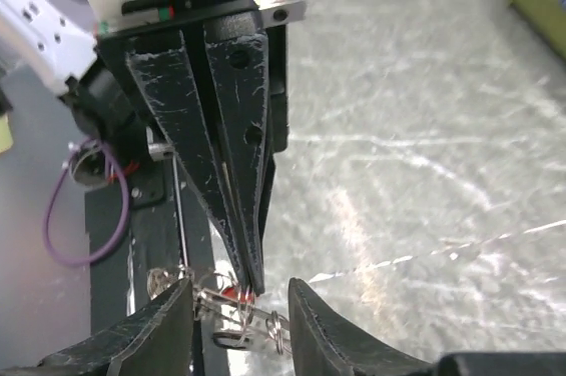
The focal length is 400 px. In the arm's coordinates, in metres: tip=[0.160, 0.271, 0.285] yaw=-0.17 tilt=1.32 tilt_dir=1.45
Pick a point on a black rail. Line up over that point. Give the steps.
Black rail: at (147, 245)
Going straight down, the gripper lands at: (305, 372)
Offset right in the image: about -0.186 m
Offset up in the image: about 0.152 m
Image right, in the arm's axes = (cos(yaw), sin(yaw)) = (cos(-0.17), sin(-0.17)) = (0.986, -0.169)
Image up, in the arm's axes = (-sin(yaw), cos(yaw)) = (0.169, 0.986)
Move = offset right * image right + offset up * image up = -0.186 * (0.986, -0.169) + 0.152 * (0.169, 0.986) = (-0.158, 0.181) m
New position = tip + move = (0.160, 0.271) + (-0.158, 0.181) = (0.002, 0.452) m
Length of the move = sqrt((-0.158)^2 + 0.181^2) = 0.240 m
Lined up before the move (within 0.02 m)? 0.240 >= 0.02, so no
